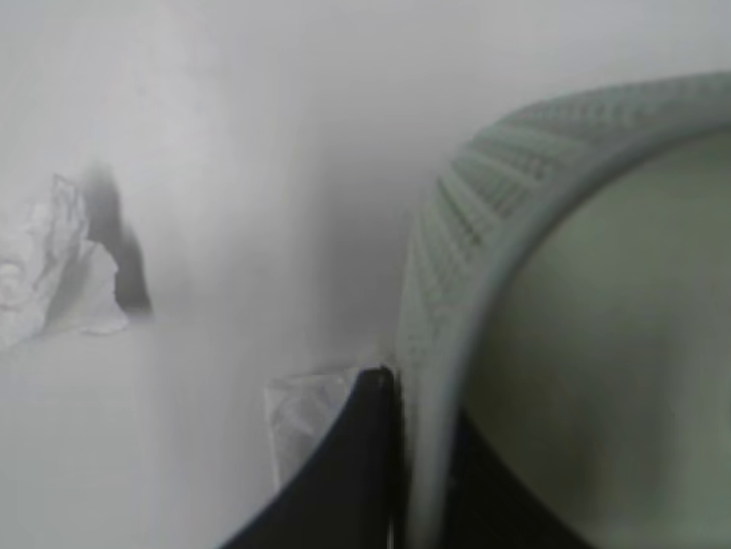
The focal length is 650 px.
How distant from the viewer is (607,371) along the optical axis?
0.168 meters

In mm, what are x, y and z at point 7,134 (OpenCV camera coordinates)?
(-103, -40, 193)

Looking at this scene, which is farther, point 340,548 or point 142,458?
point 142,458

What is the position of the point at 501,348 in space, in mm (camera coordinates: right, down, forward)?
(33, 18, 159)

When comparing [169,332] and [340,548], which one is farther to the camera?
[169,332]

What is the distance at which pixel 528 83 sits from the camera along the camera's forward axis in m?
0.208

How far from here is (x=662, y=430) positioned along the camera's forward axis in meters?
0.174

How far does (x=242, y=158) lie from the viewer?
203 millimetres

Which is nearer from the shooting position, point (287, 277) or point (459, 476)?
point (459, 476)

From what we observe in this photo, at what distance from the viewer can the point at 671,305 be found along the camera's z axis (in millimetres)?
165

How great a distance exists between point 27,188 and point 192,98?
0.177 ft

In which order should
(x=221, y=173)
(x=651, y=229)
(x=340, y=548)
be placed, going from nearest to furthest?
(x=340, y=548) → (x=651, y=229) → (x=221, y=173)

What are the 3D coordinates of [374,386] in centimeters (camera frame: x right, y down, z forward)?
(0.1, 1.9, 11.1)

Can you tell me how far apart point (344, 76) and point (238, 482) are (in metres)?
0.134

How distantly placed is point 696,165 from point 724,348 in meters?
0.052

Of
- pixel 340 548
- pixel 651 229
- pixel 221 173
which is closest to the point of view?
pixel 340 548

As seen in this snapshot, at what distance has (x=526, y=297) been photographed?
0.516 ft

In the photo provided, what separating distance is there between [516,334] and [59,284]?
0.117 metres

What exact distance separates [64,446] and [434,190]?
0.139 metres

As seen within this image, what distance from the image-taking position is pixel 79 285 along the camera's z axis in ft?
0.595

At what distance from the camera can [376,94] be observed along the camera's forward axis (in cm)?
20.3

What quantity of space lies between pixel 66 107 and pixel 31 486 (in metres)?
0.116

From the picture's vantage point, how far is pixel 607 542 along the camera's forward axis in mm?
178
